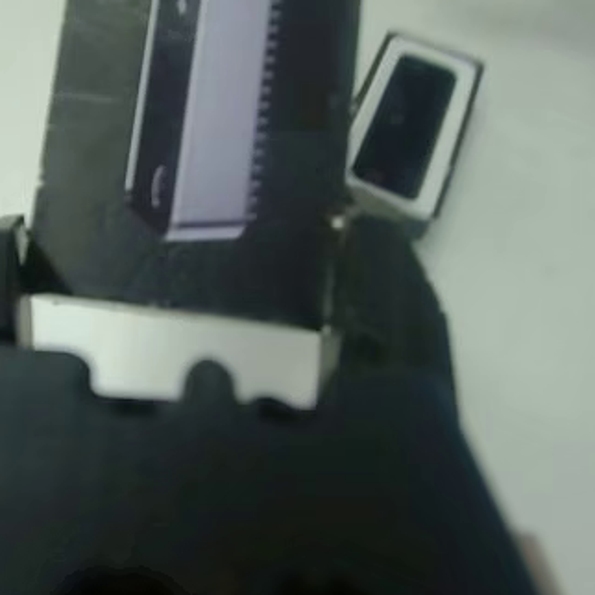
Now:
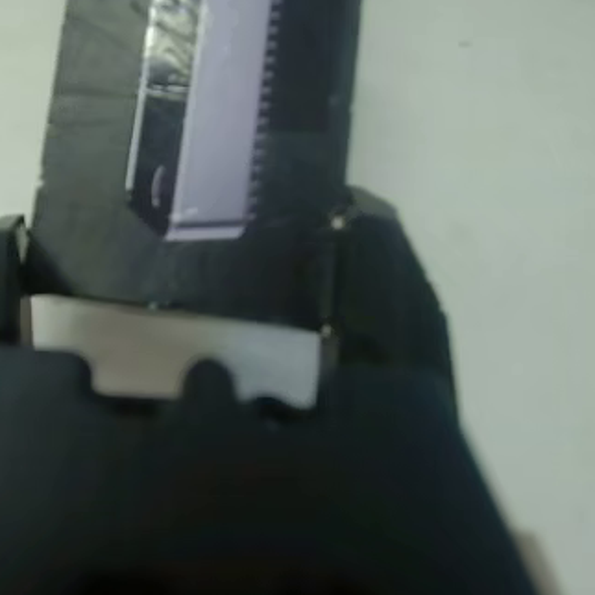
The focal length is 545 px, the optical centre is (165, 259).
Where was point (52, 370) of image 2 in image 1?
on the gripper
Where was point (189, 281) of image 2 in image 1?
moved
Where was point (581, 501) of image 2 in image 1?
out of view
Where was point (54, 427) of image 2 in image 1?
on the gripper
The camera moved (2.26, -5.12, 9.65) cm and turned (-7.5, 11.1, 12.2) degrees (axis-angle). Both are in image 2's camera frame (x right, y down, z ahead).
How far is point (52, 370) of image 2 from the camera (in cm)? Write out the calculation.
In image 1: it moves with the camera, so can't triangulate
Depth by eye ≈ 5.6 cm
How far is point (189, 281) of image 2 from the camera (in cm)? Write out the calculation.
In image 1: it moved, so can't triangulate
Depth by eye ≈ 10.1 cm
